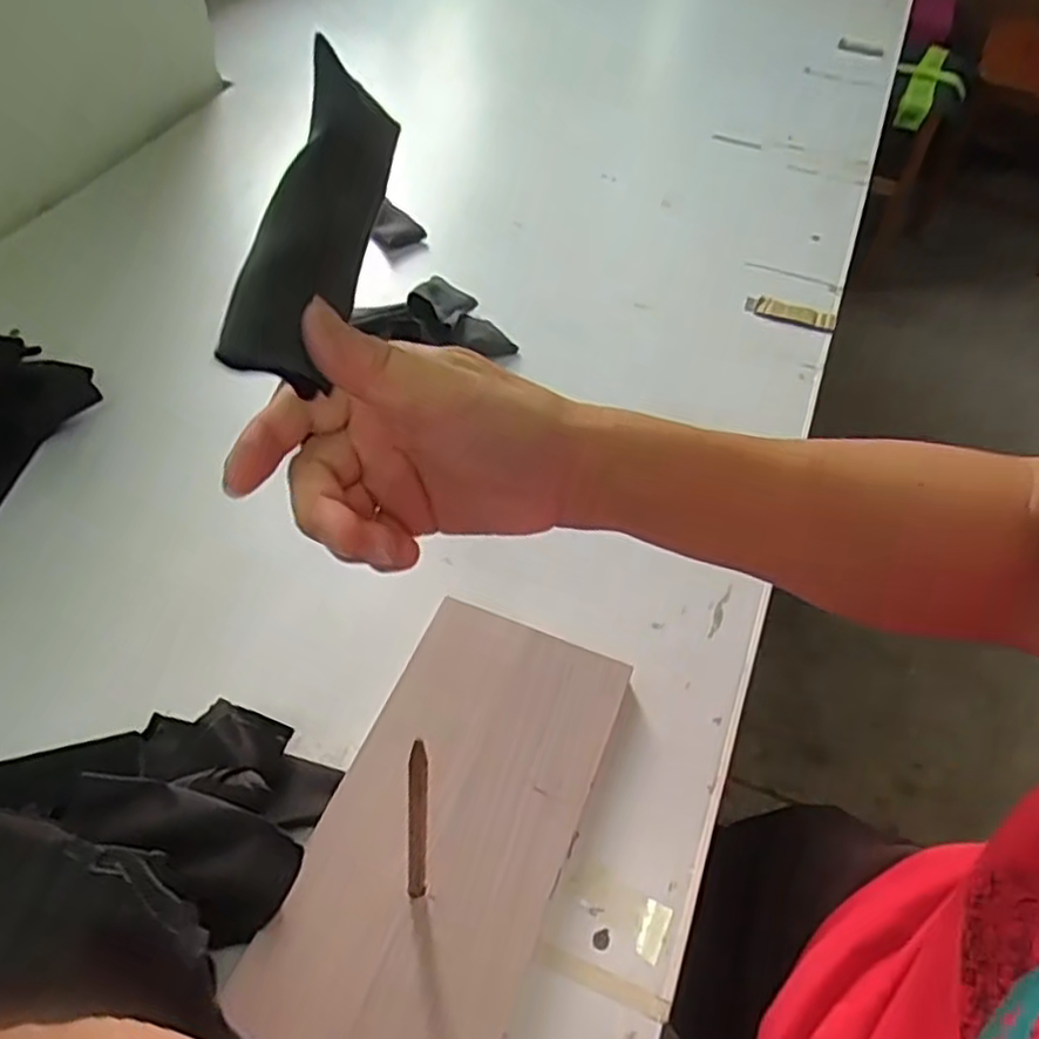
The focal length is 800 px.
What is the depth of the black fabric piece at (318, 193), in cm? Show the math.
Endpoints: (328, 41), (229, 369)
Actual span ~ 11.0 cm
Apparent span = sqrt((328 - 229)**2 + (369 - 41)**2) = 343 px
Distance = focal length * actual span / apparent span = 800 * 11.0 / 343 = 25.7 cm
